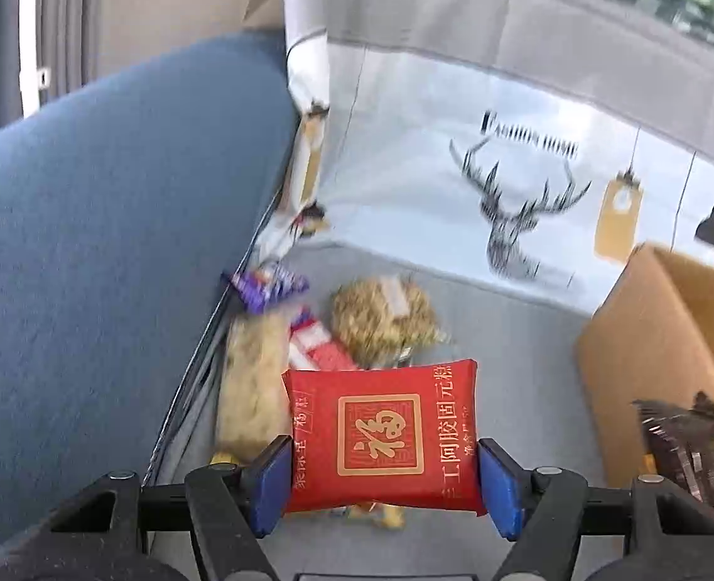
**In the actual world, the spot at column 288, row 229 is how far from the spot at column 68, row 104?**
It's about 273 mm.

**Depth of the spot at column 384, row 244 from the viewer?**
Maybe 503 mm.

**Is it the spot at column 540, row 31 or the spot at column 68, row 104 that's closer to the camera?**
The spot at column 68, row 104 is the nearer one.

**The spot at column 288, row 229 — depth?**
Maybe 485 mm.

